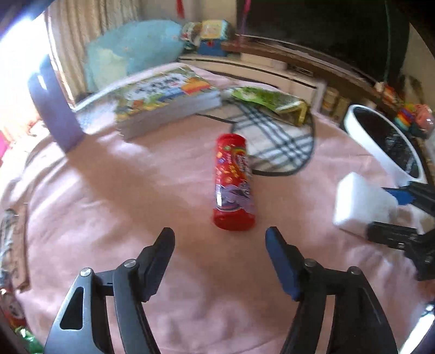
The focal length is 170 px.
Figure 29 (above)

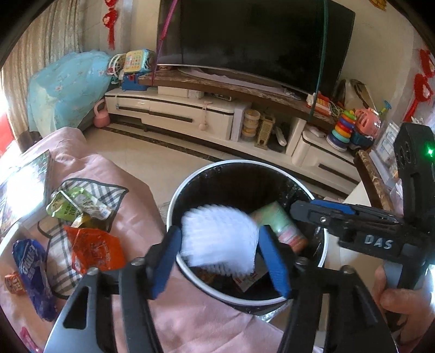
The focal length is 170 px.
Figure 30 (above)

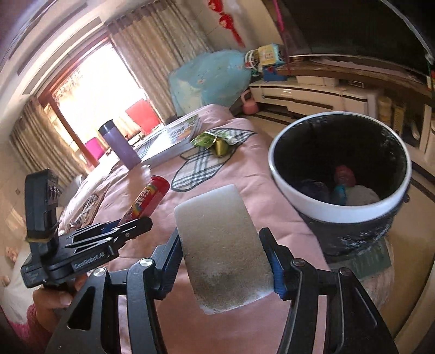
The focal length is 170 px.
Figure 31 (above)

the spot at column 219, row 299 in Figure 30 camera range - 6 inches
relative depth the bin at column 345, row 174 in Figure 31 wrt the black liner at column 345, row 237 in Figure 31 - 5 inches
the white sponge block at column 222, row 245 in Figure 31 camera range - 4 inches
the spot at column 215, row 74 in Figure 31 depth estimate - 54 inches
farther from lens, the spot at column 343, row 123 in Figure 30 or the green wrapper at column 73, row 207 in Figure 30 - The spot at column 343, row 123 in Figure 30
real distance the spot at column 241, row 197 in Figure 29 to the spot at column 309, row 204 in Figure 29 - 3 inches
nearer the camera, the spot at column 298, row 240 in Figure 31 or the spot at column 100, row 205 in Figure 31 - The spot at column 298, row 240 in Figure 31
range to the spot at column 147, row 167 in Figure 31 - 17 inches
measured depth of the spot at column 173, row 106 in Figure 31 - 81 inches
